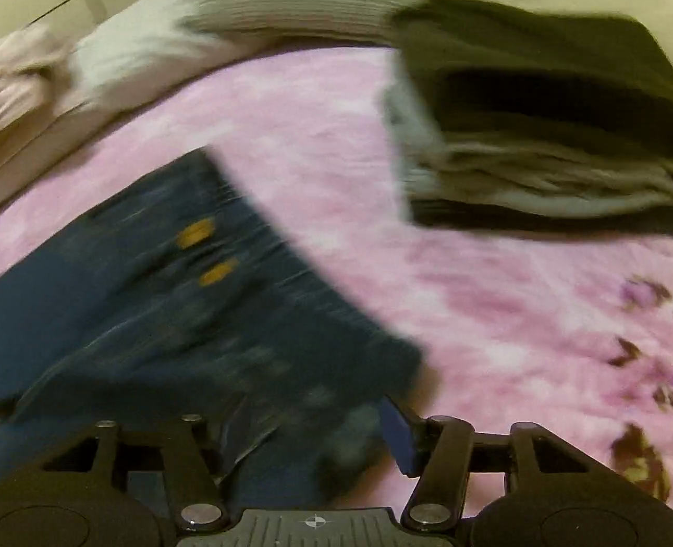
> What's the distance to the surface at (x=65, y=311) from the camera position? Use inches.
Around 12.1 in.
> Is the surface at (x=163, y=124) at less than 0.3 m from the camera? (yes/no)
No
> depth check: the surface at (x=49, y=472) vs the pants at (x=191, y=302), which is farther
Probably the pants at (x=191, y=302).
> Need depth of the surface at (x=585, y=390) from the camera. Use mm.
Looks like 199 mm.
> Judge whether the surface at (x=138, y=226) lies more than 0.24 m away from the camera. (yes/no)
Yes
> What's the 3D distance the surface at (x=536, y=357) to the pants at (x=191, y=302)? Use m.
About 0.241 m.
